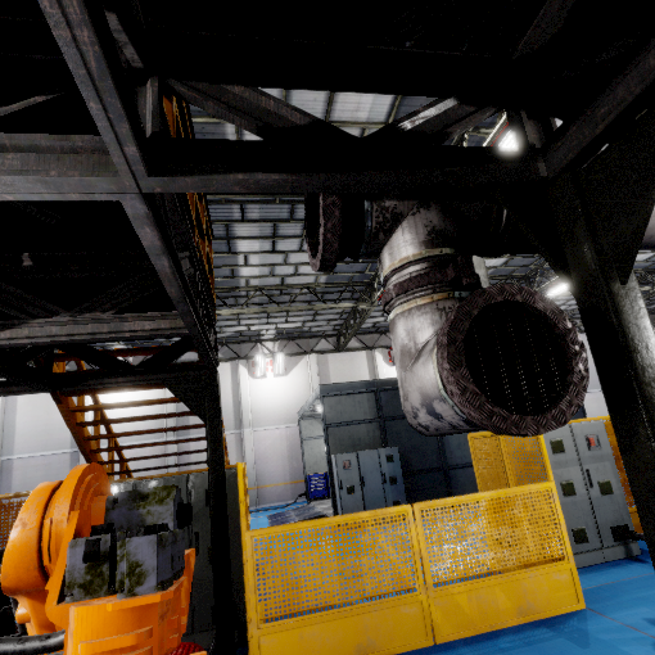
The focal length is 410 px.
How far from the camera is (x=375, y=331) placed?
2525cm

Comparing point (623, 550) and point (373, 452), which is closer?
point (623, 550)

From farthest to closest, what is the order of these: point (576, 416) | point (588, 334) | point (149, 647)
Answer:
point (576, 416) > point (588, 334) > point (149, 647)

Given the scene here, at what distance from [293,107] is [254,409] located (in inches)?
857

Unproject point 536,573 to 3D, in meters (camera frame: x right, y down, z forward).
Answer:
(2.56, 3.02, 4.84)

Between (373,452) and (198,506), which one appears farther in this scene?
(373,452)

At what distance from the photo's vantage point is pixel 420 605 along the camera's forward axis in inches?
179

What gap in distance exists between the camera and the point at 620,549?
6.40m

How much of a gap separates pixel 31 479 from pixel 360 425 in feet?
56.4

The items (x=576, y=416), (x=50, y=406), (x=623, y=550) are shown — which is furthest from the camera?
(x=50, y=406)

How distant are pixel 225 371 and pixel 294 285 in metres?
8.51

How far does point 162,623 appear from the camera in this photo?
98 centimetres

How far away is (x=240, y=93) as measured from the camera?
2.00 metres

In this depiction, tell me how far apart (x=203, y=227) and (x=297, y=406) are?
19.1 meters

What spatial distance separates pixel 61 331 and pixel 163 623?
3.18 meters

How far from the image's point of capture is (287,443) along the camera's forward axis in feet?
73.4

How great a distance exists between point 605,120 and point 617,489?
712 cm

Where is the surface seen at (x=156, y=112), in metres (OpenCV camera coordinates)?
(-0.74, -0.93, 1.84)

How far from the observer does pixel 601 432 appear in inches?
274

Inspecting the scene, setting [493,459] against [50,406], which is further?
[50,406]

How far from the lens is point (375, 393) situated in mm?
14120

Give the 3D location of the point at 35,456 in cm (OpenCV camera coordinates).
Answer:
(-1442, 640, 2028)

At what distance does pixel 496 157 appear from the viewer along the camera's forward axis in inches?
83.4
